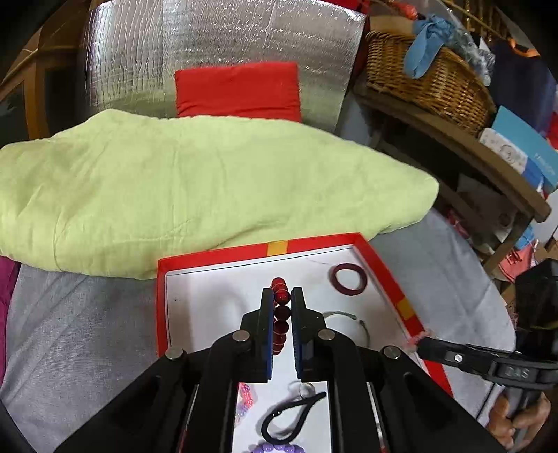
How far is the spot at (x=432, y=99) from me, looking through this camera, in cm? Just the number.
36.8

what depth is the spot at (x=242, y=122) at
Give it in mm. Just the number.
429

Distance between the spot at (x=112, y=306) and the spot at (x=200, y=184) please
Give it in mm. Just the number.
177

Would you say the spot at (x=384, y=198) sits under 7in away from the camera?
no

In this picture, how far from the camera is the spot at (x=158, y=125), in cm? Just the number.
34.6

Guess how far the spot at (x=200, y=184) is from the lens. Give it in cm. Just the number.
22.2

